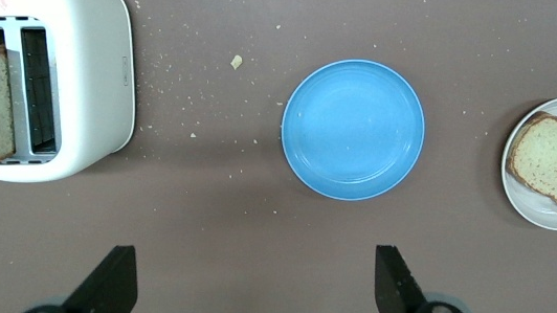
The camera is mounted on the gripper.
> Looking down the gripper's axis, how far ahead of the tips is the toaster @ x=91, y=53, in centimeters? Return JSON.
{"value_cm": 27.4}
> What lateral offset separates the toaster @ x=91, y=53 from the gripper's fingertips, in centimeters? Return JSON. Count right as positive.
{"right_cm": -19.4}
